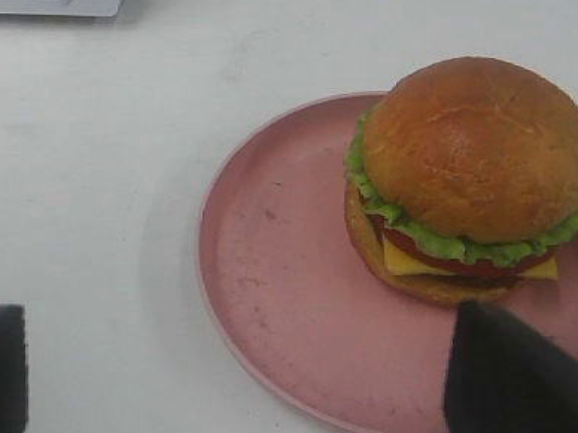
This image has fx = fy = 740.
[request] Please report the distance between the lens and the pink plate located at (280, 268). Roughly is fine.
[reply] That's 41 centimetres.
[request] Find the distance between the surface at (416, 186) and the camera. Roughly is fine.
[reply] The depth is 35 centimetres.
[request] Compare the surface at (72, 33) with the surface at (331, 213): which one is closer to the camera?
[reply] That's the surface at (331, 213).
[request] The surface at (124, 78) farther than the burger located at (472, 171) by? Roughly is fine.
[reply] I'd say 16 centimetres.
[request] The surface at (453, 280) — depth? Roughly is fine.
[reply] I'd say 38 centimetres.
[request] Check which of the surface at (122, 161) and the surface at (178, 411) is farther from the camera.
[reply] The surface at (122, 161) is the more distant one.
